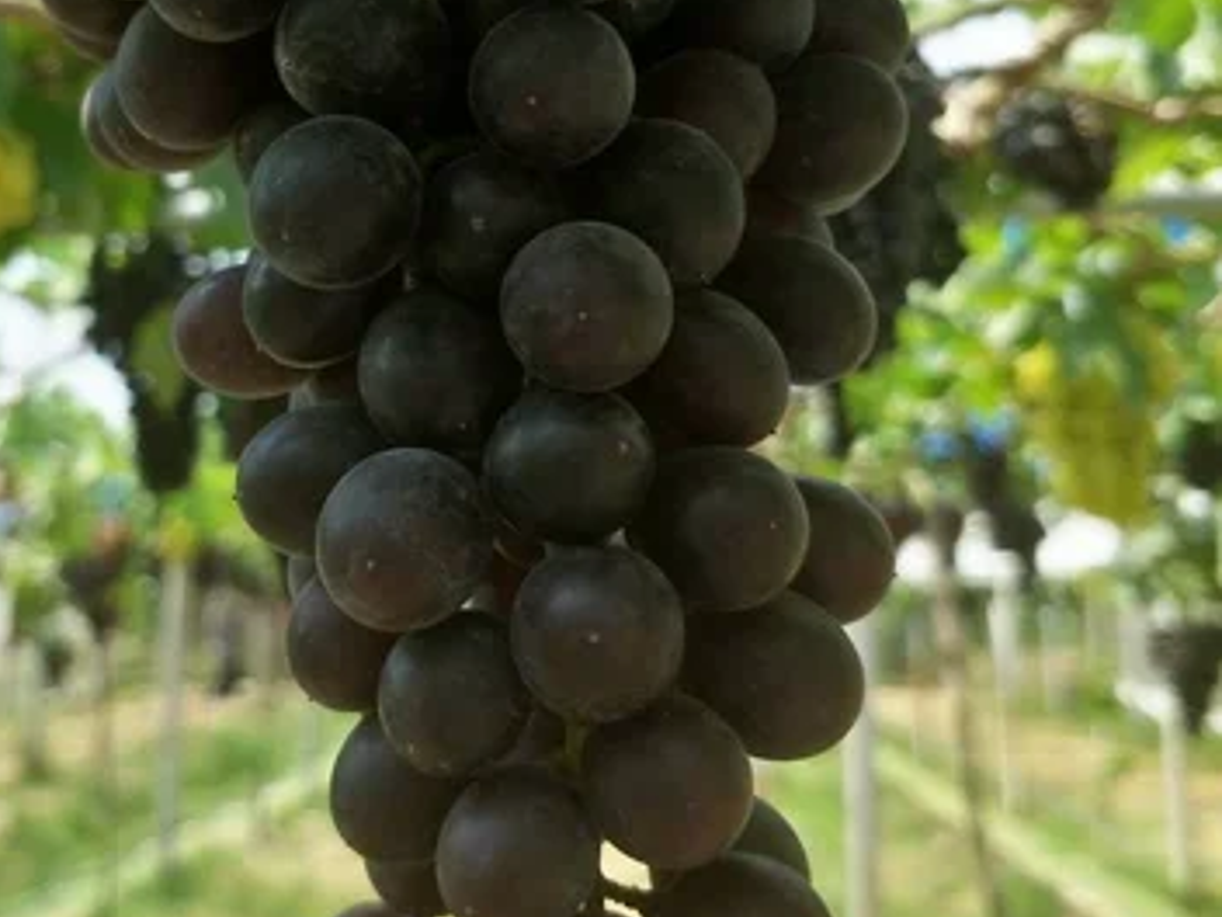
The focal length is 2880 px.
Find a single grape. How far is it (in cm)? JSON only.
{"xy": [404, 540], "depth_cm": 35.3}
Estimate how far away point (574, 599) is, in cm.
35.1
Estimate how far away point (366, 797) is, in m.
0.364
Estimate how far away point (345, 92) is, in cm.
36.5
